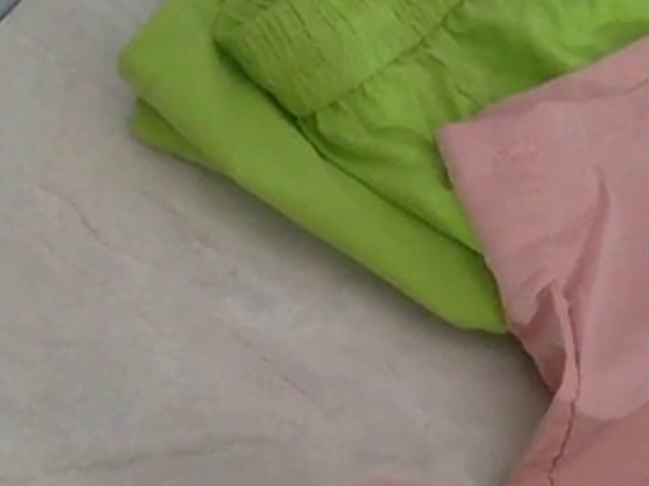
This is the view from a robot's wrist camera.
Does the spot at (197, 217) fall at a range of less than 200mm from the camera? No.
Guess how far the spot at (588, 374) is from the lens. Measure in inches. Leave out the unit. 14.8
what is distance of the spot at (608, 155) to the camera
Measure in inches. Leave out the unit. 16.8
